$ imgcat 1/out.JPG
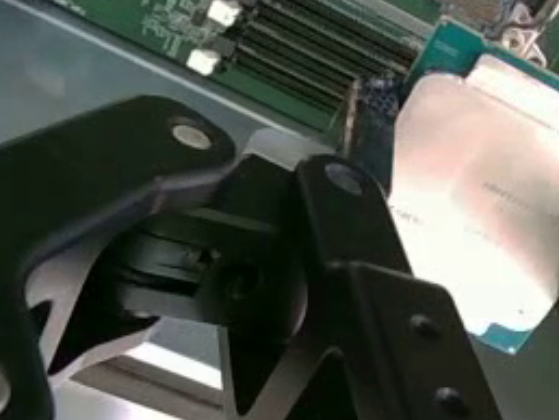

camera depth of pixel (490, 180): 6 inches
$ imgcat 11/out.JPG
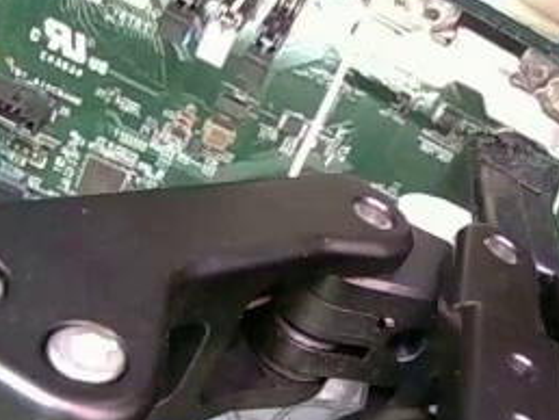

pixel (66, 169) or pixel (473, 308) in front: pixel (473, 308)
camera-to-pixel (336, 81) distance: 9 inches
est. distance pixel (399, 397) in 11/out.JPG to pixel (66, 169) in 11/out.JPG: 6 inches
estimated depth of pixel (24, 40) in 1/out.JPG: 12 inches
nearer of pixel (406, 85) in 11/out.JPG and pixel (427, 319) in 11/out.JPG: pixel (427, 319) in 11/out.JPG
